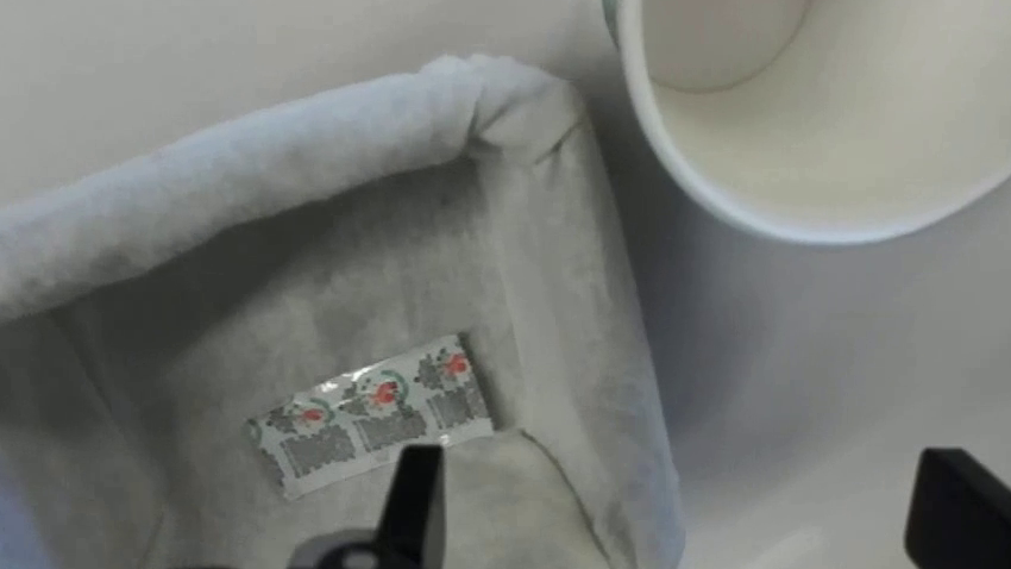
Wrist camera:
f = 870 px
the silvery printed packet at pixel 406,400 width, estimated (meters) ... 0.03
the silvery printed packet at pixel 406,400 longest dimension (meters) ... 0.07
distance camera to the silvery printed packet at pixel 406,400 (meters) ... 0.28
